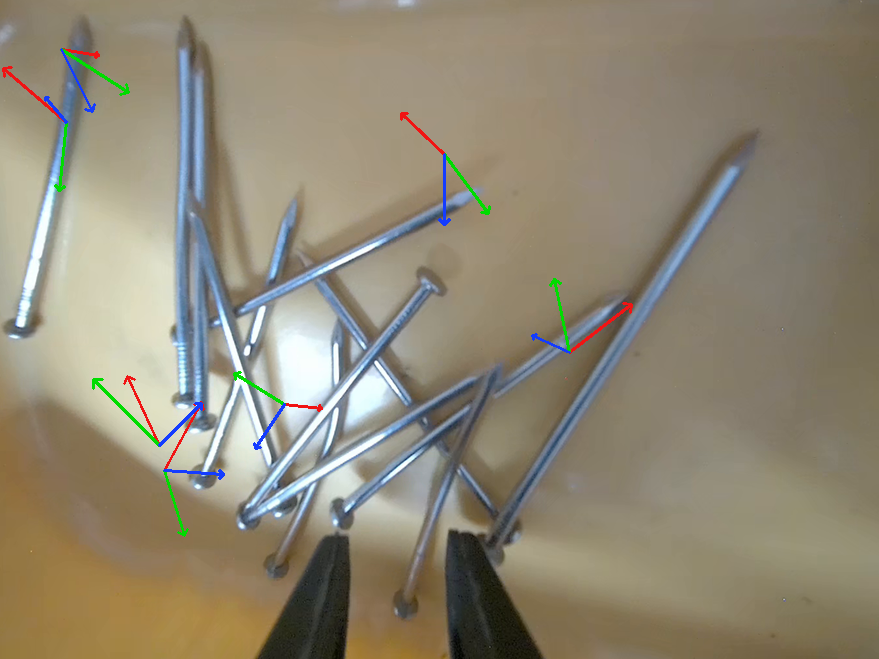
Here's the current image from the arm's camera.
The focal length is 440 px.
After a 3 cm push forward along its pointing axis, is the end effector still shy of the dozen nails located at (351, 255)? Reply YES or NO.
NO
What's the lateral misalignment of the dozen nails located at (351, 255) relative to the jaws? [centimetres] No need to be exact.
Left: 1 cm
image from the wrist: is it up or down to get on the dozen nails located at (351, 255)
Up
